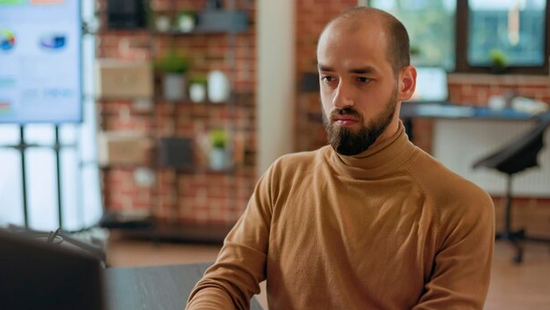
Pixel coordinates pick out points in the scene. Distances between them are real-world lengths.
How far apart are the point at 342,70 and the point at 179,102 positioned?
3.66m

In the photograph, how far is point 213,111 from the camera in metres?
4.81

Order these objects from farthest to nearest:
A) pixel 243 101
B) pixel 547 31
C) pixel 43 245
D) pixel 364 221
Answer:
pixel 547 31 → pixel 243 101 → pixel 364 221 → pixel 43 245

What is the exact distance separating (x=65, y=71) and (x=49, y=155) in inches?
67.1

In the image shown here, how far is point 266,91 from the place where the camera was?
480 centimetres

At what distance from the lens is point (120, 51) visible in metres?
4.93

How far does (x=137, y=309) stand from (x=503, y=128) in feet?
14.7

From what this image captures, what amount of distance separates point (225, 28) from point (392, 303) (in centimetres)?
346

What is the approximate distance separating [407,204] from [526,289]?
2857 mm

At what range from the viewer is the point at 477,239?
4.07 ft

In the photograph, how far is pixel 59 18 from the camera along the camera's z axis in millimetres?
3177

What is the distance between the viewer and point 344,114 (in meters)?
1.31

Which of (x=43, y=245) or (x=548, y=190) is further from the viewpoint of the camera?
(x=548, y=190)

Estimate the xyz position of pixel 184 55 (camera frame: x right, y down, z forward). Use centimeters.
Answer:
(-60, -66, 473)

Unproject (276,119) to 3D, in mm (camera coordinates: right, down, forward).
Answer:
(13, -253, 5024)

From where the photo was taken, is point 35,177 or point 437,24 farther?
point 437,24

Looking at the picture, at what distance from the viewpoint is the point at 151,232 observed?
4751 mm

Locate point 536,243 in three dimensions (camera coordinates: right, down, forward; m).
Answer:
(1.79, 0.61, 4.88)

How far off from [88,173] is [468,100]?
2895mm

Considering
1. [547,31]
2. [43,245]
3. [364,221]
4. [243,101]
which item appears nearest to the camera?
[43,245]

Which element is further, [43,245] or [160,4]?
[160,4]

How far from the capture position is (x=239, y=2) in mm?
4652

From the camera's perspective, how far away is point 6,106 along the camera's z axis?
3133 mm
